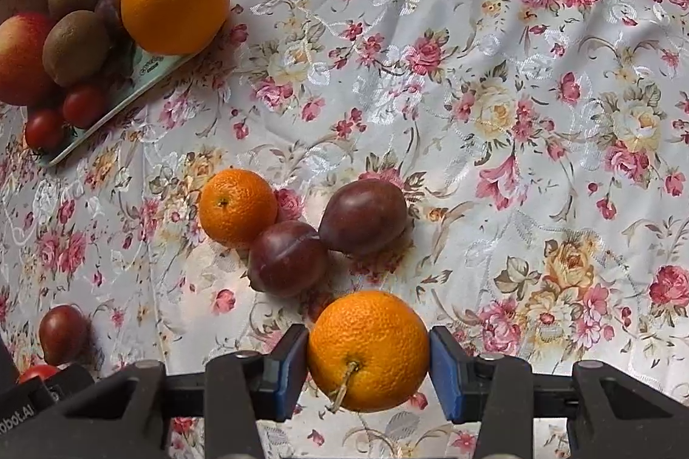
Prompt: Suppose I rotate this shot 90° counterclockwise to make it portrait. Will the stemmed mandarin at (367,351) sit higher or lower in the frame than the loose mandarin at (237,207)?
Response: higher

Prompt: Suppose the stemmed mandarin at (367,351) stays put and the loose mandarin at (237,207) gets nudged toward it. Seen from the camera, does the loose mandarin at (237,207) slide left or right?
Response: right

Prompt: If a background remover erased everything farther away than the nearer of the stemmed mandarin at (367,351) and the loose mandarin at (237,207), would the stemmed mandarin at (367,351) survive?
Response: yes

